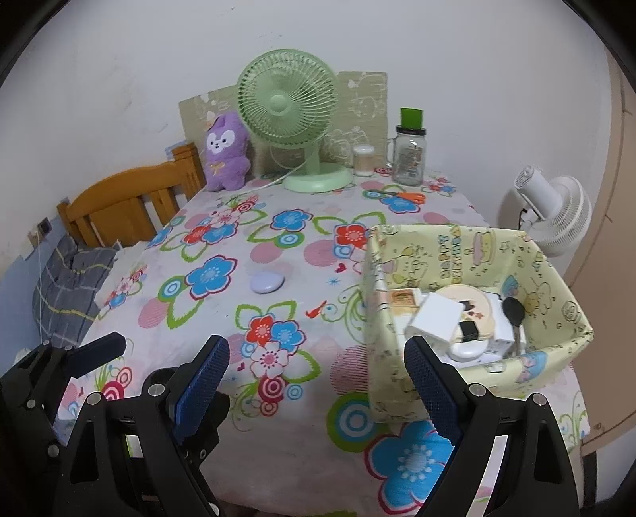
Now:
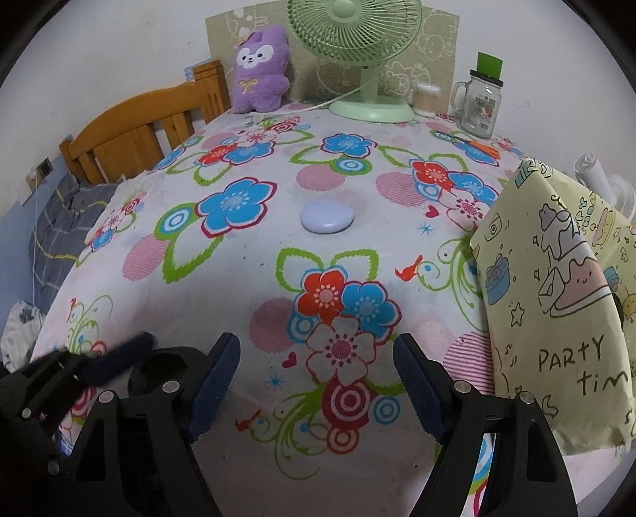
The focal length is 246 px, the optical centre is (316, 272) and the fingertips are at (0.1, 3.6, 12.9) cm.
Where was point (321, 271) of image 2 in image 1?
[260, 317]
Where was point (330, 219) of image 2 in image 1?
[268, 283]
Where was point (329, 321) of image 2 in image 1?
[263, 345]
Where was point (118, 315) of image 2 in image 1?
[138, 351]
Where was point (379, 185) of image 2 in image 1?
[306, 253]
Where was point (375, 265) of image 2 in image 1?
[293, 310]
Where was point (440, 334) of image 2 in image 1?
[331, 348]
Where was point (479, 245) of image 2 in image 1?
[363, 289]
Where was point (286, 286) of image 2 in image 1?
[240, 326]
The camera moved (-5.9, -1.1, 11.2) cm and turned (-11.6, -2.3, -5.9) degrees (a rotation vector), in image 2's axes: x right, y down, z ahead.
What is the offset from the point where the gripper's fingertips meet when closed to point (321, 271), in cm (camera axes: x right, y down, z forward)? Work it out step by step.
Match in image 1: (260, 317)
Lens distortion: small
With the camera's turn undone = (260, 317) rotated by (11.6, 2.3, 5.9) degrees = (269, 261)
Parallax in x = 269 - 321 = -52 px
Pixels from centre = 269 - 316 = -47 px
Depth = (focal length * move right - pixels from centre * move ahead) / parallax = (246 * (-5.9) - (-47) * 11.2) / (-52) = (-1451.4 - (-526.4)) / (-52) = -925 / (-52) = 17.8 cm
Right of the camera = (x - centre x) * depth / focal length = (321 - 316) * 17.8 / 246 = 0.4 cm
Down from the camera = (y - centre y) * depth / focal length = (271 - 272) * 17.8 / 246 = -0.1 cm
Offset = (right, down, depth) - fingertips = (0.4, -0.1, 17.8) - (0.1, 3.6, 12.9) = (0.3, -3.7, 4.9) cm
Between the fingers? no
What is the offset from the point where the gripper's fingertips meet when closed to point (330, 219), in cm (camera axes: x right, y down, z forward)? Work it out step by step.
Match in image 1: (268, 283)
Lens distortion: small
With the camera's turn undone = (268, 283) rotated by (11.6, 2.3, 5.9) degrees = (279, 228)
Parallax in x = 279 - 330 = -51 px
Pixels from centre = 279 - 316 = -37 px
Depth = (focal length * move right - pixels from centre * move ahead) / parallax = (246 * (-5.9) - (-37) * 11.2) / (-51) = (-1451.4 - (-414.4)) / (-51) = -1037 / (-51) = 20.3 cm
Right of the camera = (x - centre x) * depth / focal length = (330 - 316) * 20.3 / 246 = 1.2 cm
Down from the camera = (y - centre y) * depth / focal length = (219 - 272) * 20.3 / 246 = -4.4 cm
Offset = (right, down, depth) - fingertips = (1.2, -4.4, 20.3) - (0.1, 3.6, 12.9) = (1.1, -8.0, 7.4) cm
Between the fingers? no
